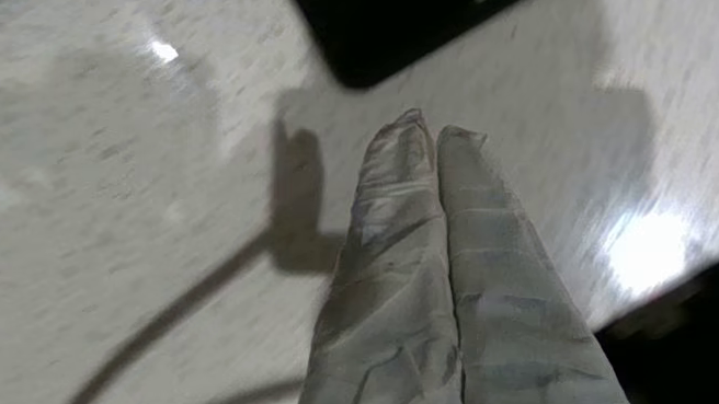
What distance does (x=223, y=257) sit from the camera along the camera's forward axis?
0.238 metres

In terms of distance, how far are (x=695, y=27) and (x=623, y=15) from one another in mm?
23

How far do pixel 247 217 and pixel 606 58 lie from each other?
128mm

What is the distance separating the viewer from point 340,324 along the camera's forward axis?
91 millimetres

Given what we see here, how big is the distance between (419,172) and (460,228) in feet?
0.044

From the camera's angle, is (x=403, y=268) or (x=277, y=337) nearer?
(x=403, y=268)

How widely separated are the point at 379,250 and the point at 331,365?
0.069ft

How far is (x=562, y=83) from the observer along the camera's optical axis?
22.9cm

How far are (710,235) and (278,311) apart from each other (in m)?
0.141

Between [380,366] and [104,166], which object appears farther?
[104,166]

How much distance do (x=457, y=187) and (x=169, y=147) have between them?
14.9 cm

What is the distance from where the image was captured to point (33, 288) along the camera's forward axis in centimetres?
24.3

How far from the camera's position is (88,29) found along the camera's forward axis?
241mm

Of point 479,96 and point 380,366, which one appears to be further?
point 479,96

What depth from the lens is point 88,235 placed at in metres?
0.241

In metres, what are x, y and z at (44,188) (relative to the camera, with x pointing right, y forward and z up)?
(-0.107, 0.243, 0.004)

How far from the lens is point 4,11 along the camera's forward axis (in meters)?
0.244

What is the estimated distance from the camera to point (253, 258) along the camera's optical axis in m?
0.237

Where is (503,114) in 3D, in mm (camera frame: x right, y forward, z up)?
(47, 230, 28)

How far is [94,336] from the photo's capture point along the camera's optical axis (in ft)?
0.791

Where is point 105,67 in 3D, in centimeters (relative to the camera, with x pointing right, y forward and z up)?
(-8.6, 24.1, 4.6)
